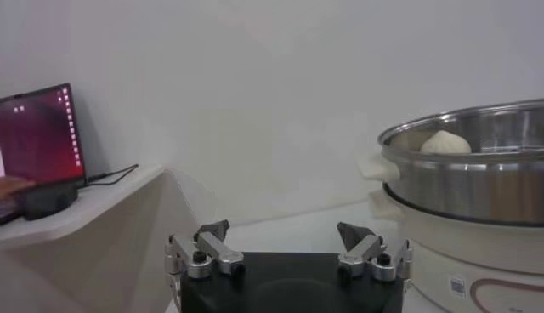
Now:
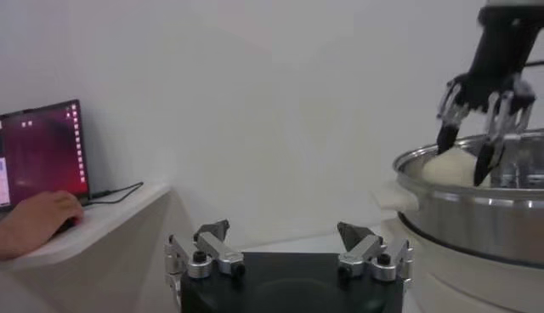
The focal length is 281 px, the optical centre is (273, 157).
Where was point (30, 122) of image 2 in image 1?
[21, 108]
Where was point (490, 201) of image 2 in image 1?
[466, 166]
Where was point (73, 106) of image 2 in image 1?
[64, 90]
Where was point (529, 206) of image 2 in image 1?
[501, 169]
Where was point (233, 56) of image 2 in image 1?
[222, 36]
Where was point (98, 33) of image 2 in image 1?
[85, 15]
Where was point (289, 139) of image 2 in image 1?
[281, 118]
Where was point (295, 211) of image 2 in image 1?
[288, 189]
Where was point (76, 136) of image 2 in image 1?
[69, 120]
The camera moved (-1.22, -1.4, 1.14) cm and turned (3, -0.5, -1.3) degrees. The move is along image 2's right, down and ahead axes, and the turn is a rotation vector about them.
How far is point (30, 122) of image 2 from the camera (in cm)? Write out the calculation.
Match in image 1: (21, 108)
Lens distortion: small
Corrected for the turn = (21, 108) rotated by (-3, 0.5, 1.3) degrees = (28, 118)
Parallax in y = 118 − 122 = -4 px, too small to triangulate
Estimated depth ≈ 66.7 cm
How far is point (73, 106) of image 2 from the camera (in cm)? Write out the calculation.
Match in image 1: (64, 90)
Lens distortion: small
Corrected for the turn = (64, 90) rotated by (-3, 0.5, 1.3) degrees = (72, 101)
Parallax in y = 101 − 106 = -5 px, too small to triangulate
Estimated depth ≈ 66.3 cm
